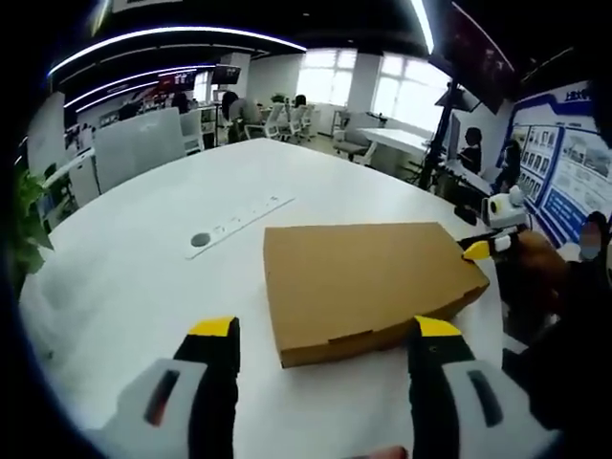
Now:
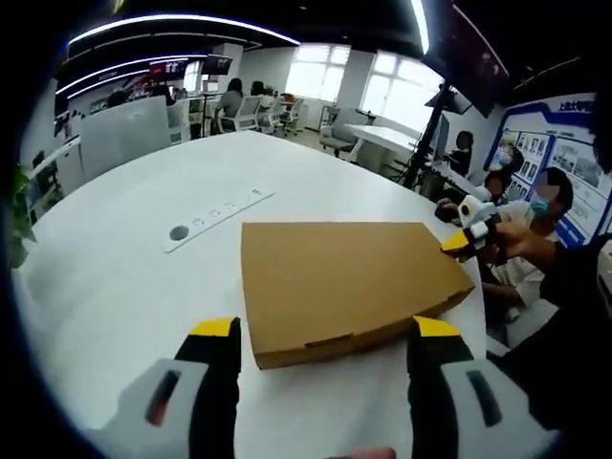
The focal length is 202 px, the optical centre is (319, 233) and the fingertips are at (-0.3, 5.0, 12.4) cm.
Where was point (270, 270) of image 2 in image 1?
[292, 271]
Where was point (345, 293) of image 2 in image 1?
[364, 291]
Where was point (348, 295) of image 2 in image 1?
[367, 293]
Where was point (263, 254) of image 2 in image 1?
[286, 257]
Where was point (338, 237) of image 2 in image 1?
[357, 239]
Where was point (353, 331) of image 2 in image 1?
[372, 327]
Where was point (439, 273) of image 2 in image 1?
[454, 270]
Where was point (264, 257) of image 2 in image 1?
[287, 260]
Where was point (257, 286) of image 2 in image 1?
[279, 287]
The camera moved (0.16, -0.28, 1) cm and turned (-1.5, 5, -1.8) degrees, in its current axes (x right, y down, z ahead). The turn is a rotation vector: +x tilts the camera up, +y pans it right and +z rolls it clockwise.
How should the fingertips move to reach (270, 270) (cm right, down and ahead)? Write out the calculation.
In image 1: (292, 271)
Lens distortion: small
Without the rotation = (292, 271) rotated by (1.5, -5, 1.8) degrees = (273, 265)
Disparity in y = 265 - 270 = -5 px, too small to triangulate
Estimated depth ≈ 18.8 cm
Right of the camera ≈ -4.7 cm
Down from the camera ≈ 3.6 cm
Offset = (right, down, depth) - fingertips = (-4.7, 3.6, 18.8) - (-0.3, 5.0, 12.4) = (-4.4, -1.4, 6.4) cm
Between the fingers? no
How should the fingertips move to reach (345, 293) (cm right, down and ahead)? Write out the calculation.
In image 1: (364, 291)
Lens distortion: small
Without the rotation = (364, 291) rotated by (1.5, -5, 1.8) degrees = (344, 286)
Disparity in y = 286 - 293 = -7 px, too small to triangulate
Estimated depth ≈ 18.5 cm
Right of the camera ≈ 2.5 cm
Down from the camera ≈ 5.7 cm
Offset = (right, down, depth) - fingertips = (2.5, 5.7, 18.5) - (-0.3, 5.0, 12.4) = (2.8, 0.7, 6.1) cm
Between the fingers? no
